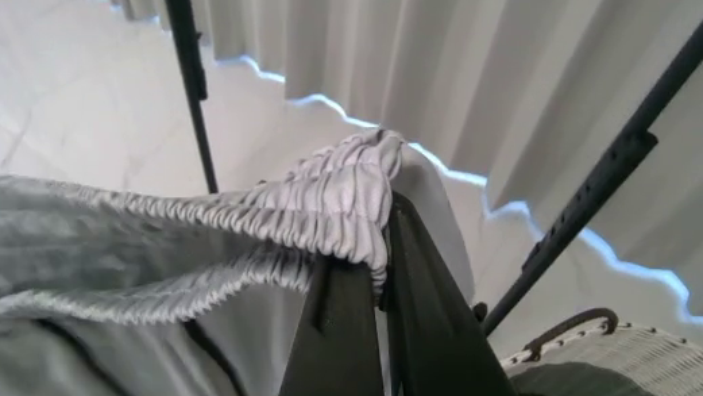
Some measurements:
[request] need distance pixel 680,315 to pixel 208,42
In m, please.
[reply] About 1.86 m, straight-line.
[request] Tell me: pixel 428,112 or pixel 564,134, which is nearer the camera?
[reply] That's pixel 564,134.
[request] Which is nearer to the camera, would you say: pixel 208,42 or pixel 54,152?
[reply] Pixel 54,152 is closer to the camera.
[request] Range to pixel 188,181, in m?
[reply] It's roughly 1.34 m from the lens.
